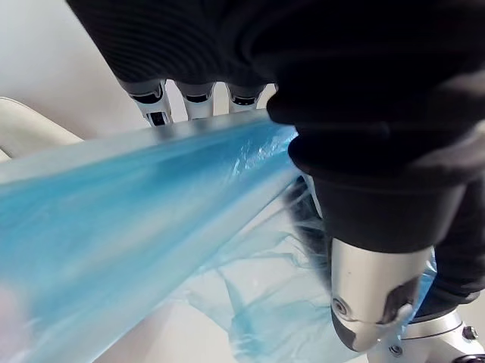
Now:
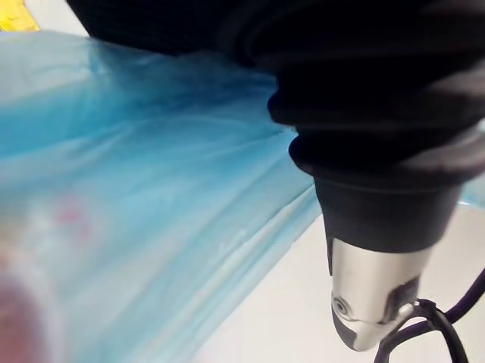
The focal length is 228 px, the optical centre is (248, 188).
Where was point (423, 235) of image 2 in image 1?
on the gripper
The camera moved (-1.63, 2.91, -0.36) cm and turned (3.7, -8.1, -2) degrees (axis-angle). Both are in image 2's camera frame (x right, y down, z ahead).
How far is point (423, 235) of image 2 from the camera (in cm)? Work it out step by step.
Same point in image 1: it moves with the camera, so can't triangulate
Depth ≈ 8.2 cm
